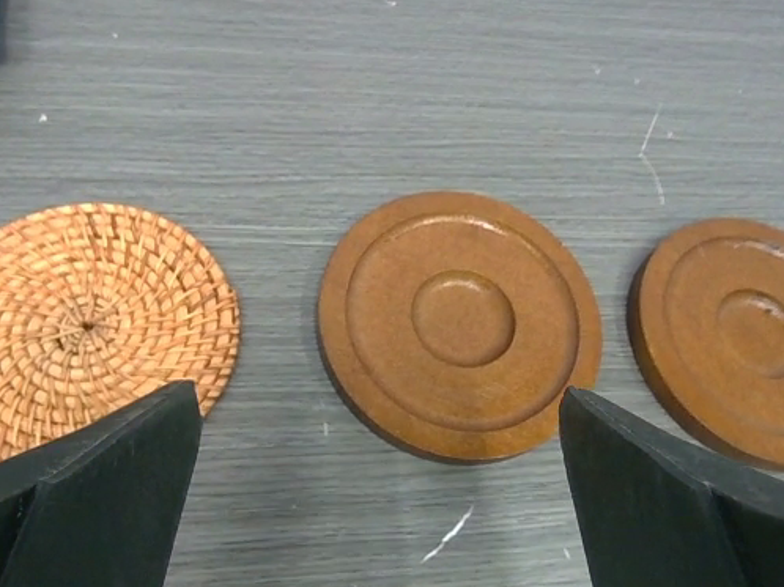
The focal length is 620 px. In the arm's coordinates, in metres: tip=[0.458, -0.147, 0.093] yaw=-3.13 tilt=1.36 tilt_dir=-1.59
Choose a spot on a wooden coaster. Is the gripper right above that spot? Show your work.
Wooden coaster: at (458, 320)
Going straight down, the gripper lands at: (349, 473)
Error right in the image ≈ 0.039 m
Error up in the image ≈ 0.058 m
Image right, in the arm's axes = (cos(yaw), sin(yaw)) = (cos(-3.13), sin(-3.13)) = (-1.000, -0.012)
Image up, in the arm's axes = (-sin(yaw), cos(yaw)) = (0.012, -1.000)
Move = error right × image right + error up × image up = 0.039 × (-1.000, -0.012) + 0.058 × (0.012, -1.000) = (-0.038, -0.058) m
Goal = tip + move = (0.458, -0.147) + (-0.038, -0.058) = (0.420, -0.205) m
Length of the move = √((-0.038)² + (-0.058)²) = 0.069 m
Lined up (within 0.02 m)? 0.069 ≥ 0.02, so no
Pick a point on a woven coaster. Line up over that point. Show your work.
Woven coaster: at (84, 307)
Going straight down, the gripper lands at: (349, 473)
Error right in the image ≈ -0.097 m
Error up in the image ≈ 0.053 m
Image right, in the arm's axes = (cos(yaw), sin(yaw)) = (cos(-3.13), sin(-3.13)) = (-1.000, -0.012)
Image up, in the arm's axes = (-sin(yaw), cos(yaw)) = (0.012, -1.000)
Move = error right × image right + error up × image up = -0.097 × (-1.000, -0.012) + 0.053 × (0.012, -1.000) = (0.098, -0.052) m
Goal = tip + move = (0.458, -0.147) + (0.098, -0.052) = (0.556, -0.199) m
Length of the move = √(0.098² + (-0.052)²) = 0.111 m
Lined up already (within 0.02 m)? 0.111 ≥ 0.02, so no
